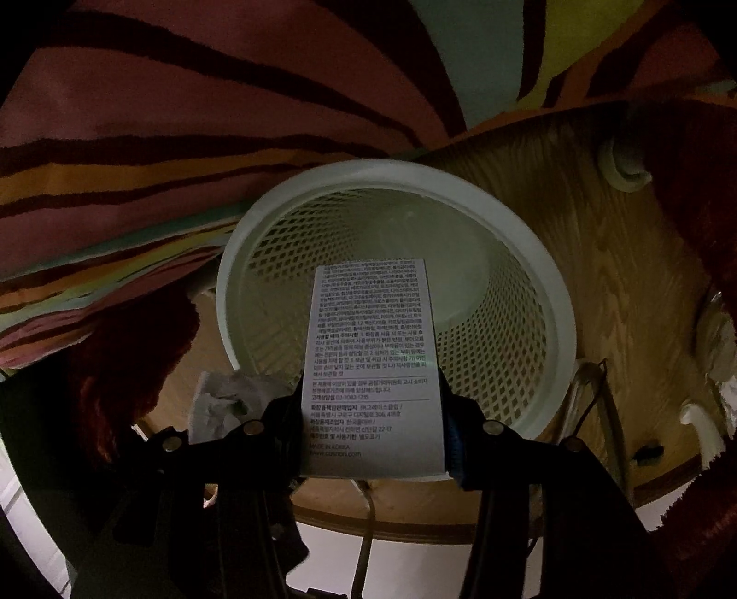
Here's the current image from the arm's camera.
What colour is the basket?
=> The basket is white.
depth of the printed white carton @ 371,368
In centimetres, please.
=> 9.1
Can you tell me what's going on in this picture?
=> In a dim scene, a gripper holds a small box covered in printed text in front of an open basket with mesh-like sides, with a wooden surface and colourful striped fabric around it.
